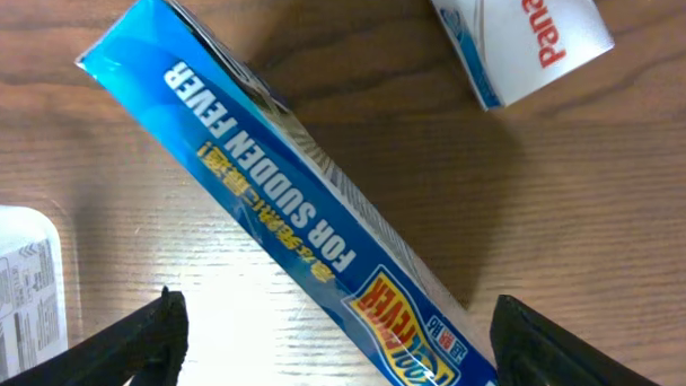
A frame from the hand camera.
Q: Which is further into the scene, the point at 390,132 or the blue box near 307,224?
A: I'd go with the point at 390,132.
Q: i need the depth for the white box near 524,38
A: Maybe 14.3 centimetres.
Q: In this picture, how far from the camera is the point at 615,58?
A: It's 17.2 centimetres away.
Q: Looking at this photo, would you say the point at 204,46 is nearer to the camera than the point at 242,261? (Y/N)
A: Y
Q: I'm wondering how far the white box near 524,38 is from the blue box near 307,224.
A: Looks like 12.1 centimetres.
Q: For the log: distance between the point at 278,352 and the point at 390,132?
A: Roughly 13.5 centimetres.
